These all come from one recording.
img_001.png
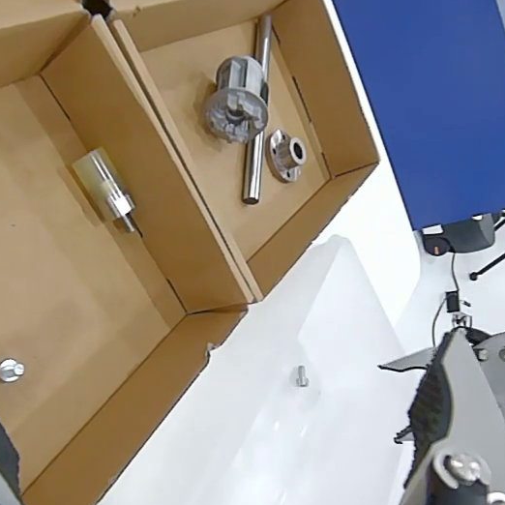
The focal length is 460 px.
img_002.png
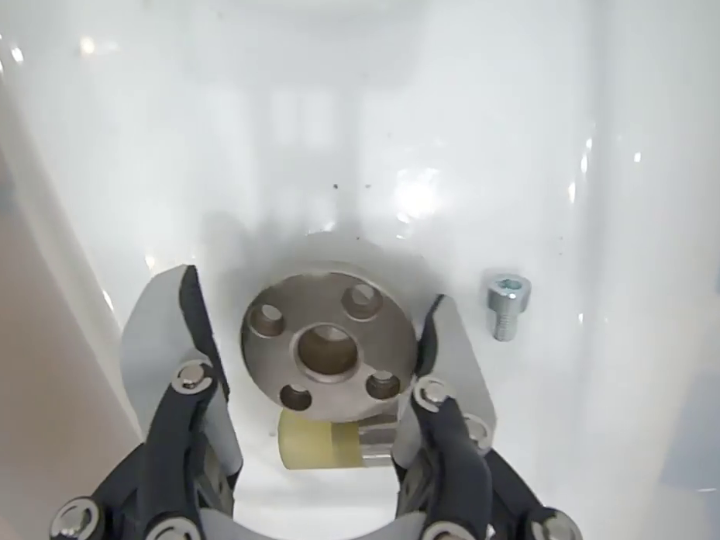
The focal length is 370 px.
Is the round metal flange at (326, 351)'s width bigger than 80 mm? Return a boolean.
false
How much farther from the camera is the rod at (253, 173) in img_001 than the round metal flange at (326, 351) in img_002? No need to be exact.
324 mm
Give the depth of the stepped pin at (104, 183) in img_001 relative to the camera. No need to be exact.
~309 mm
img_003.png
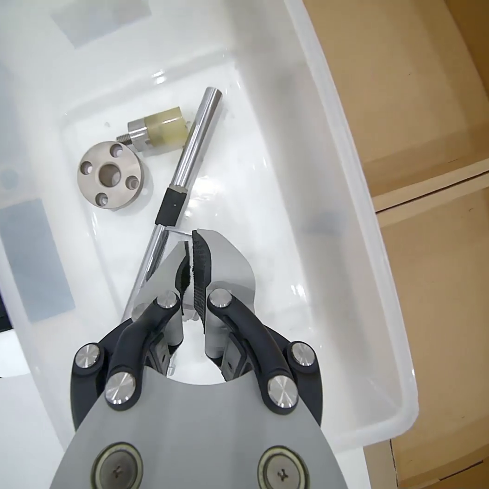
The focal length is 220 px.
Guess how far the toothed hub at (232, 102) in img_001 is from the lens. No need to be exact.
~395 mm
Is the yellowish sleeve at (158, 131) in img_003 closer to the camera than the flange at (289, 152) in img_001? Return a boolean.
true
